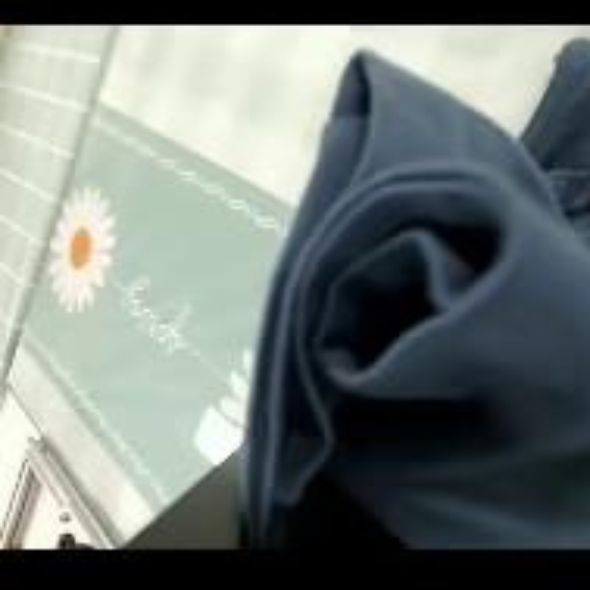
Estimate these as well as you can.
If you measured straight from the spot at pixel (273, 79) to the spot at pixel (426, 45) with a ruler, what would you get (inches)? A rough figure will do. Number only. 5
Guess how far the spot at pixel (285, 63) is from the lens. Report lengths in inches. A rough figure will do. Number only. 20
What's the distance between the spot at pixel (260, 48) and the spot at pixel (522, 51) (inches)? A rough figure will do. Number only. 8
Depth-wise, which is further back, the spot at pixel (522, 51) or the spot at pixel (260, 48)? spot at pixel (260, 48)
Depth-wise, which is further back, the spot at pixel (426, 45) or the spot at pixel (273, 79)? spot at pixel (273, 79)
